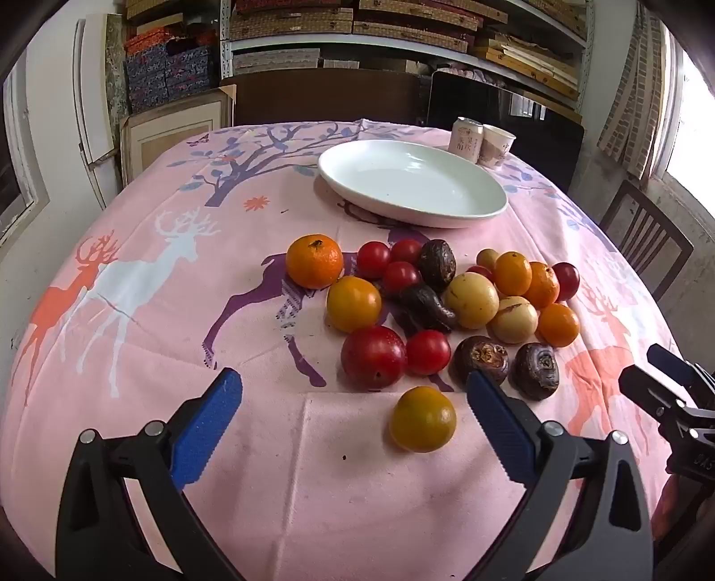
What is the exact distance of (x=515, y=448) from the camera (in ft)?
0.210

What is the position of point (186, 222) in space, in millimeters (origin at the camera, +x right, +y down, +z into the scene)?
(-198, -85, 274)

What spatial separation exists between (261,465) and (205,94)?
1350 mm

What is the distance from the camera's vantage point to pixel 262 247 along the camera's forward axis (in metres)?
0.252

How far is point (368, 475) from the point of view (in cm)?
12.9

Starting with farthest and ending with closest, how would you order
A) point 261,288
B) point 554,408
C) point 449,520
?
1. point 261,288
2. point 554,408
3. point 449,520

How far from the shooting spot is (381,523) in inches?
4.27

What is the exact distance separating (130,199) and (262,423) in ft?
1.364

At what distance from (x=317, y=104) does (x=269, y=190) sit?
96.4cm

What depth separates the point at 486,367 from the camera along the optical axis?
159 millimetres

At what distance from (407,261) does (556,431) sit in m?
0.180

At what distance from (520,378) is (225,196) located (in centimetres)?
37.6

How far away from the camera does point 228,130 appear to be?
1.727ft

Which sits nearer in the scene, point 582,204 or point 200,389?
point 200,389

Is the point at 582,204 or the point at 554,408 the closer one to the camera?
the point at 554,408

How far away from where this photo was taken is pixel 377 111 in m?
1.030

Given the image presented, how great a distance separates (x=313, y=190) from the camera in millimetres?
330

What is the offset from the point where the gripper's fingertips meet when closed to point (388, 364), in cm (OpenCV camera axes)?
(1.9, 0.4, 1.8)

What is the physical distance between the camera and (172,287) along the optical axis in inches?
8.23

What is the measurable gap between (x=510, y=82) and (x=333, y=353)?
1.653m

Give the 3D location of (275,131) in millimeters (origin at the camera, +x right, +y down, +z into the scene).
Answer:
(-175, -362, 517)

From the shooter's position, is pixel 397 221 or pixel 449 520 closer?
pixel 449 520

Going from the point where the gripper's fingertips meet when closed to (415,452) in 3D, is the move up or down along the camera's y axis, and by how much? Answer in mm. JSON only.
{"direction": "down", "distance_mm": 57}

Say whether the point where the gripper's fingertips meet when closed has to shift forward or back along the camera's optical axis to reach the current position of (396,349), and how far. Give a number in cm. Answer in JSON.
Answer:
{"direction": "forward", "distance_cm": 2.1}

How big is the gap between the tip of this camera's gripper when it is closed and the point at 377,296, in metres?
0.066

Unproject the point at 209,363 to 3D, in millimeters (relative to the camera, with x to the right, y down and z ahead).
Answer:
(-100, 47, 167)

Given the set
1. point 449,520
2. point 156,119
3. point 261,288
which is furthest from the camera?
point 156,119
